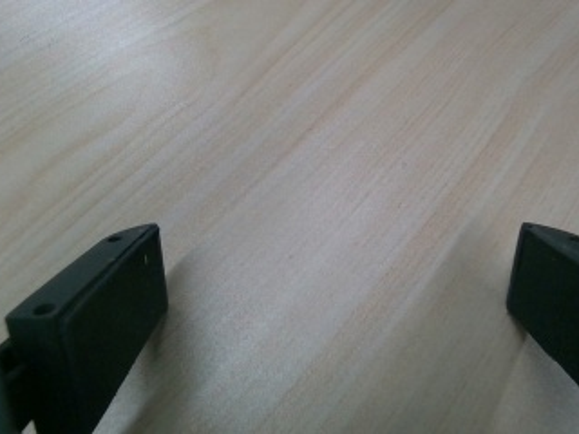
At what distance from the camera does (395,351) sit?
9.7cm

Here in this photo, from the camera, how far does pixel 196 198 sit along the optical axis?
0.12 meters

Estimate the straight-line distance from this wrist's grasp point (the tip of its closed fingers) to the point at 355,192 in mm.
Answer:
18

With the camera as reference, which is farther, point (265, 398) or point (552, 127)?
point (552, 127)

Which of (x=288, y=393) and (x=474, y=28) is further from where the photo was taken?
(x=474, y=28)

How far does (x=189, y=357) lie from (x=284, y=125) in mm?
77

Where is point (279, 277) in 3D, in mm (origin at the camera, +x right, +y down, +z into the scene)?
(-3, 16, 107)

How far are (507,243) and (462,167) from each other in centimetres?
2.7

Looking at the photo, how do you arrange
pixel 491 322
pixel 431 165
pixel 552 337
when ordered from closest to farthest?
1. pixel 552 337
2. pixel 491 322
3. pixel 431 165

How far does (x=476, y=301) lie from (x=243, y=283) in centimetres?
6.2

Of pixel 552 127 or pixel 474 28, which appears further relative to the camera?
pixel 474 28

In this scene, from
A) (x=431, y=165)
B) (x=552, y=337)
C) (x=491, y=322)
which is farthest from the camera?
(x=431, y=165)

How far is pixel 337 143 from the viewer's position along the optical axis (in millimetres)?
127

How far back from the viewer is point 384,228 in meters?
0.11

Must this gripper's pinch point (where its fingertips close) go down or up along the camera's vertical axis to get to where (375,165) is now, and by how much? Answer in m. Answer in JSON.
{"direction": "up", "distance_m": 0.024}

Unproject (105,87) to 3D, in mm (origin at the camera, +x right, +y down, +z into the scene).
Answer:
(-66, -46, 141)

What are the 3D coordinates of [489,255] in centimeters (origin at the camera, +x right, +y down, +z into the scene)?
(5.6, 1.1, 10.7)

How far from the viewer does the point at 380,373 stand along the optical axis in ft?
0.31

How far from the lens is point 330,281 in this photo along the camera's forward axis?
0.11 m

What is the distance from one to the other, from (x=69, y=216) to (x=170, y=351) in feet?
0.17

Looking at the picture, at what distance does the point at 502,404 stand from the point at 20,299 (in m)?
0.12

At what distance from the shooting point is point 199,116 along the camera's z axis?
0.441 feet

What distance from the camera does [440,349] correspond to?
0.10 metres

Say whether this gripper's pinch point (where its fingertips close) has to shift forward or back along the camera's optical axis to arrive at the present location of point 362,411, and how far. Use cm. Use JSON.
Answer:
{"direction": "back", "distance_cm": 2.2}

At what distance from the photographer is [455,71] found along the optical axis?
13.9 centimetres

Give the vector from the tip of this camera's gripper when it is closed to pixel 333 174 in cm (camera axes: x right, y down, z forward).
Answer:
(0.2, -2.1, 0.9)
